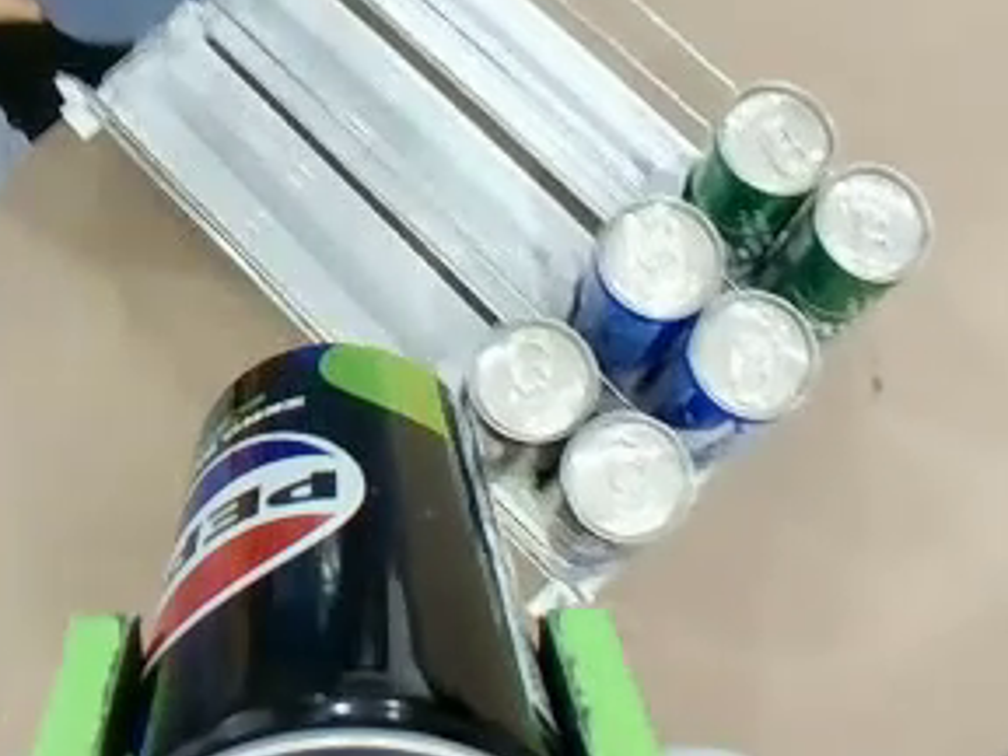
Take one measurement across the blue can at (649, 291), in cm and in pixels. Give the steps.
True span ≈ 4.9 cm
Opposite edges: (600, 242), (687, 328)
Apparent span = √((687 - 600)² + (328 - 242)²) = 122 px
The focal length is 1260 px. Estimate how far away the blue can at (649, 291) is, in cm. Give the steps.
Depth = focal length · true span / apparent span = 1260 · 4.9 / 122 = 50.6 cm
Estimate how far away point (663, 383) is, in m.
0.534
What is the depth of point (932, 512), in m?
0.591
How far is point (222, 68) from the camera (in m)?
0.682
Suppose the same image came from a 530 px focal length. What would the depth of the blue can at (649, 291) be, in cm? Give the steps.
Depth = focal length · true span / apparent span = 530 · 4.9 / 122 = 21.3 cm
